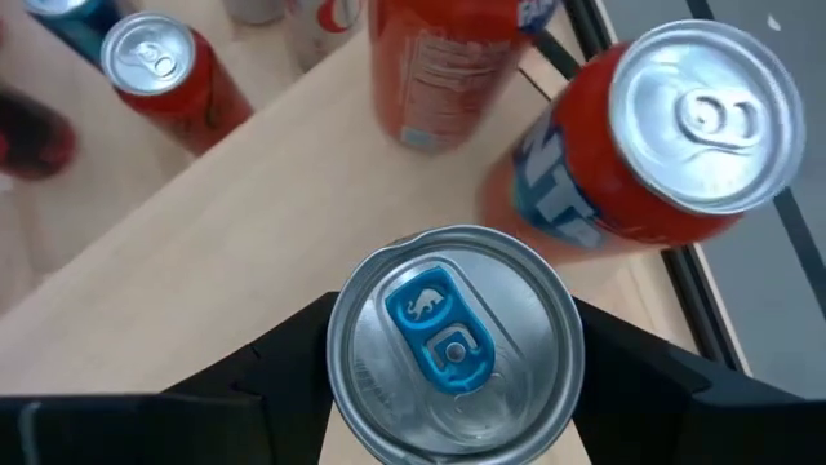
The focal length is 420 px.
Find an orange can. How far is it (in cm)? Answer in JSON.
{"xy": [448, 47], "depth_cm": 12.8}
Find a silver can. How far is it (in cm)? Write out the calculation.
Location: (457, 349)
Edges: (328, 344), (582, 344)
Size in pixels = 582 − 328 = 254 px
Real size ≈ 5.1 cm
Distance = focal length × real size / size in pixels = 420 × 5.1 / 254 = 8.4 cm
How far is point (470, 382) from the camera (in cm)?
8.3
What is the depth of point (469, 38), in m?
0.124
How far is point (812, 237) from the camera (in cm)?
132.9
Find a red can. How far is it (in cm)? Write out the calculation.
Location: (168, 75)
Edges: (141, 112), (209, 45)
Size in pixels = √((209 − 141)² + (112 − 45)²) = 95 px
Real size ≈ 5.9 cm
Distance = focal length × real size / size in pixels = 420 × 5.9 / 95 = 26.1 cm
